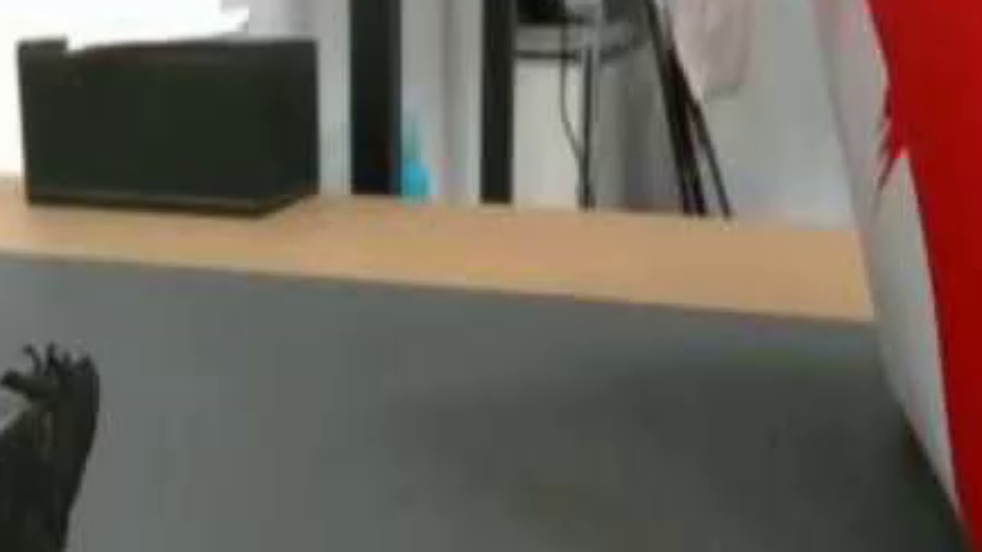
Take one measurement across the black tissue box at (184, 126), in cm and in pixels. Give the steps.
Physical size ≈ 22.7 cm
Endpoints: (20, 130), (316, 123)
Apparent size = √((316 − 20)² + (130 − 123)²) = 296 px
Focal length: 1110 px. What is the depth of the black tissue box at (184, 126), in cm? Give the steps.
Depth = focal length × physical size / apparent size = 1110 × 22.7 / 296 = 85.1 cm
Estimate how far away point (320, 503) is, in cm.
39.1
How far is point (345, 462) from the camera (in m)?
0.422
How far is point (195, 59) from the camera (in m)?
0.808
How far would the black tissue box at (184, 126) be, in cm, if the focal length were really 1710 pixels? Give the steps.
Depth = focal length × physical size / apparent size = 1710 × 22.7 / 296 = 131.1 cm
